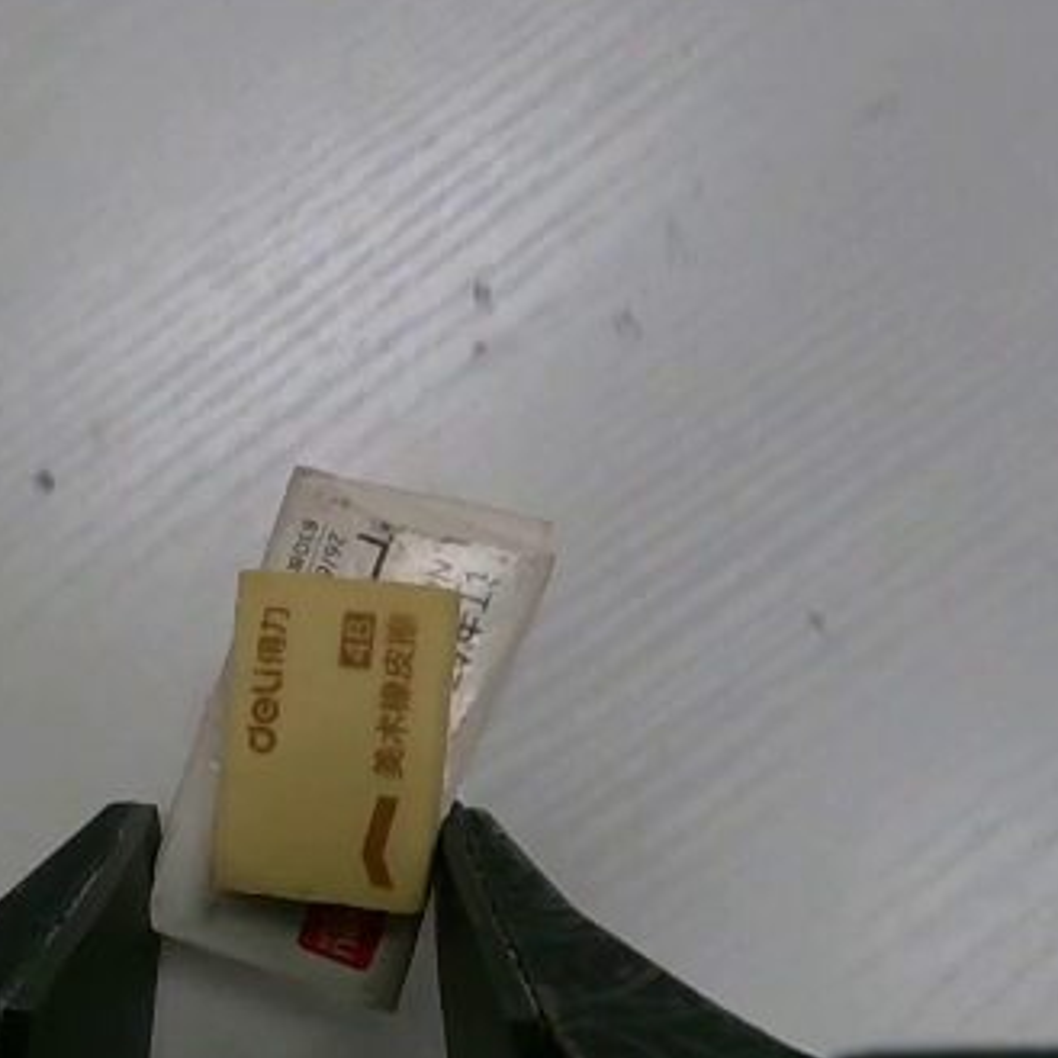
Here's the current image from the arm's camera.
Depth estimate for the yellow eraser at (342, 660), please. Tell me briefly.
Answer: About 0.124m from the camera.
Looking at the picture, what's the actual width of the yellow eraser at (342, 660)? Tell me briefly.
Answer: Around 0.022m across.
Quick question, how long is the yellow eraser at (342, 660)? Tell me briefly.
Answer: close to 0.032m
